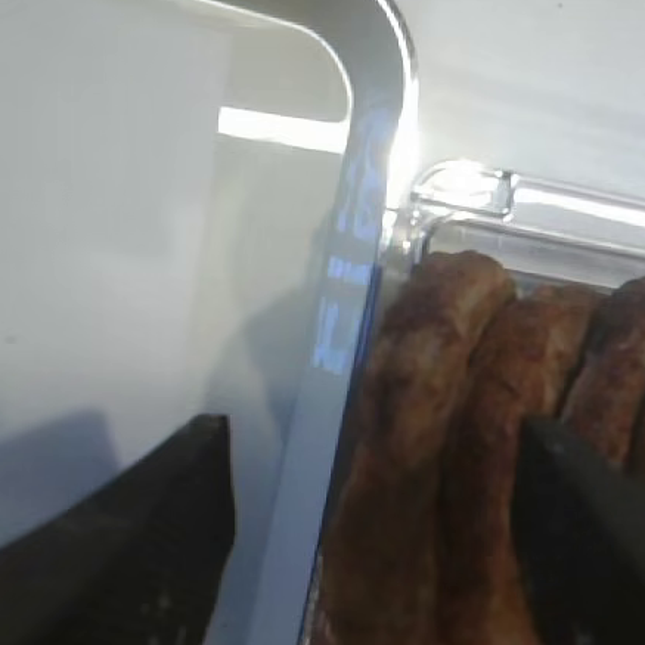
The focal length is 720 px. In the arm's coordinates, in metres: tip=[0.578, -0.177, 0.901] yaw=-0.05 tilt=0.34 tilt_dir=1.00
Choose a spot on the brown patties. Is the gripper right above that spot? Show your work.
Brown patties: pixel (493, 434)
Spot straight below the gripper: (376, 469)
Error right in the image: about 0.024 m
Error up in the image: about 0.003 m
Image right, in the arm's axes = (cos(yaw), sin(yaw)) = (cos(-0.05), sin(-0.05)) = (0.999, -0.050)
Image up, in the arm's axes = (-sin(yaw), cos(yaw)) = (0.050, 0.999)
Move = error right * image right + error up * image up = 0.024 * (0.999, -0.050) + 0.003 * (0.050, 0.999) = (0.024, 0.002) m
Goal = tip + move = (0.578, -0.177) + (0.024, 0.002) = (0.602, -0.175) m
Distance to move = sqrt(0.024^2 + 0.002^2) = 0.024 m
Lined up (within 0.02 m)? 0.024 >= 0.02, so no
